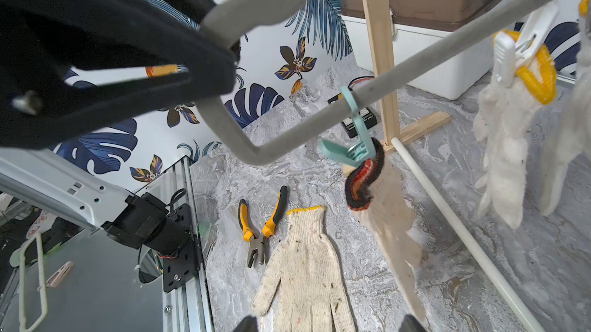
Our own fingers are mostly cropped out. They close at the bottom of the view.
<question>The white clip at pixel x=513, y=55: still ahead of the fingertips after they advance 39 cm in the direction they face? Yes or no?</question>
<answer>No.</answer>
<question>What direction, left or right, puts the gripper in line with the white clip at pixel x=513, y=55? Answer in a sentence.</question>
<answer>Compared with the jaws, the white clip at pixel x=513, y=55 is off to the right.</answer>
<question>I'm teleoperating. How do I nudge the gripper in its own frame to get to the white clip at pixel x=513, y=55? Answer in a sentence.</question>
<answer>In the tool frame, the offset from the fingertips to the white clip at pixel x=513, y=55 is 16.2 cm right, 9.7 cm up and 17.9 cm forward.</answer>
